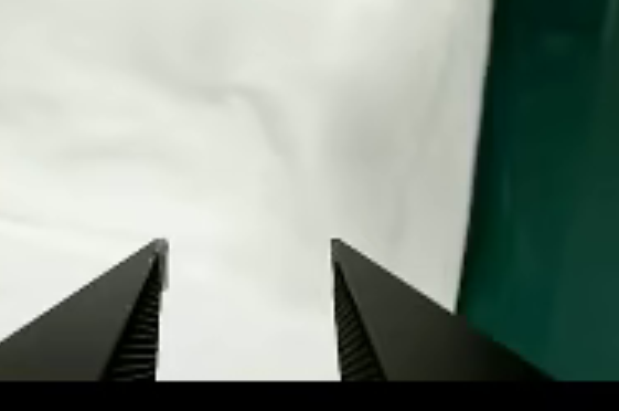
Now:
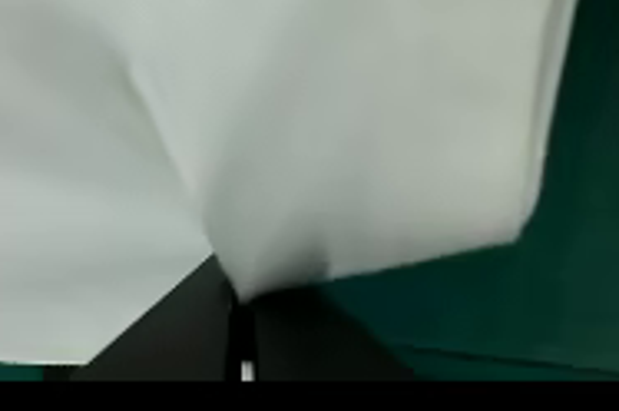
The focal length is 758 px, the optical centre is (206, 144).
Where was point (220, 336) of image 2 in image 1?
on the gripper
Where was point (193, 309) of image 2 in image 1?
on the gripper
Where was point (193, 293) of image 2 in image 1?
on the gripper
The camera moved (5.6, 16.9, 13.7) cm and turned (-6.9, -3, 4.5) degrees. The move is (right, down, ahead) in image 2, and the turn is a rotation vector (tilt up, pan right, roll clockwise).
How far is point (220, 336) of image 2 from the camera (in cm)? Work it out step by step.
Match in image 1: it moves with the camera, so can't triangulate
Estimated depth ≈ 12.3 cm
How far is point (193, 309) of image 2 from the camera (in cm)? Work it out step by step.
Match in image 1: it moves with the camera, so can't triangulate
Estimated depth ≈ 12.8 cm
